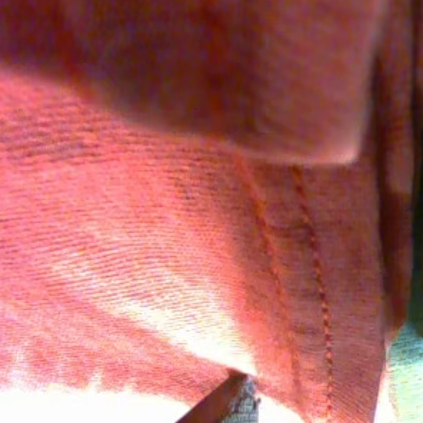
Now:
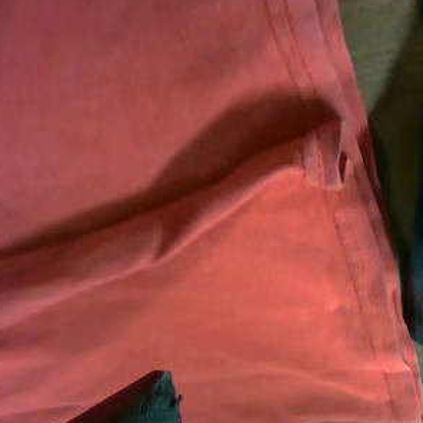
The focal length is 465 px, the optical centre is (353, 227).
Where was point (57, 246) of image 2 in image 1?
out of view
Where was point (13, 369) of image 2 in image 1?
out of view
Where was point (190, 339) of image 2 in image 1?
out of view
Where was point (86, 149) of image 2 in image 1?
out of view
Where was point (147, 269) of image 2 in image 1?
out of view
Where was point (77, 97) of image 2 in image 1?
out of view
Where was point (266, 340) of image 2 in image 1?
out of view
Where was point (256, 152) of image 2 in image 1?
out of view
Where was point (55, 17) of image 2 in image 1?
out of view
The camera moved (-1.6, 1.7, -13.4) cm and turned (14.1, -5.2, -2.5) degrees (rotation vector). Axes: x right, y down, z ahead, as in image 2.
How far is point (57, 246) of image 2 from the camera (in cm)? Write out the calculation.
Match in image 1: out of view, so can't triangulate
Depth ≈ 18.8 cm
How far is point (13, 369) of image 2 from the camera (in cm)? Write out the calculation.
Match in image 1: out of view, so can't triangulate
Depth ≈ 21.9 cm
